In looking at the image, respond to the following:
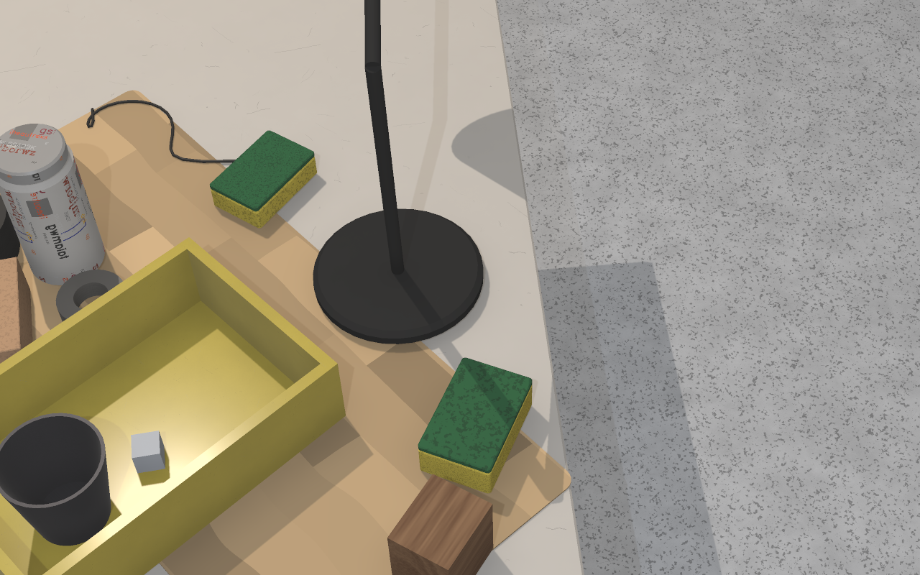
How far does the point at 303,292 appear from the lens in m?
1.29

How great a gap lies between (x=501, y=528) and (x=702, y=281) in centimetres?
111.9

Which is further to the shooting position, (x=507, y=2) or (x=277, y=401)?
(x=507, y=2)

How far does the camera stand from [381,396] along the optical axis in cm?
120.8

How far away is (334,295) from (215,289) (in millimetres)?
107

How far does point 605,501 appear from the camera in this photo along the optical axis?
191.8cm

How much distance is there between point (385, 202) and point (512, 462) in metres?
0.24

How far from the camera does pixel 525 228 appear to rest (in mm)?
1332

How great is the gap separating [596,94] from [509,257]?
1.20m

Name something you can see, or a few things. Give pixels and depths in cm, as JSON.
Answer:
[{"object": "sponge", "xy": [263, 178], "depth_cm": 133.9}, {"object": "block", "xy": [147, 451], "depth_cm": 114.6}]

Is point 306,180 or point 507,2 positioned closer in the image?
point 306,180

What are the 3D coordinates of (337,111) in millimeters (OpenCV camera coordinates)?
(-127, -183, 1444)

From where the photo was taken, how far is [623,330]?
6.918 ft

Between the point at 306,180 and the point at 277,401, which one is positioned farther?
the point at 306,180

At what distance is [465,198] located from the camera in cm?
135.9

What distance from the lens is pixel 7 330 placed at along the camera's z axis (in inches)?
47.42

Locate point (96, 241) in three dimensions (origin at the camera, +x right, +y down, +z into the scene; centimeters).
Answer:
(-33.7, -4.2, 129.0)

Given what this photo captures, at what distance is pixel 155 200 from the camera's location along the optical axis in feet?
4.48
